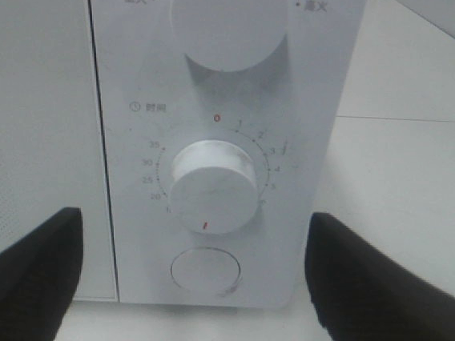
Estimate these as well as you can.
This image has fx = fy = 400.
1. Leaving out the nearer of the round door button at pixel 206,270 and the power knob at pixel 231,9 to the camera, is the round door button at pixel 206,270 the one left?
yes
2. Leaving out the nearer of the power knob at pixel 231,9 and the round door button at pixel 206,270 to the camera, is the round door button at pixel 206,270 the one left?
yes
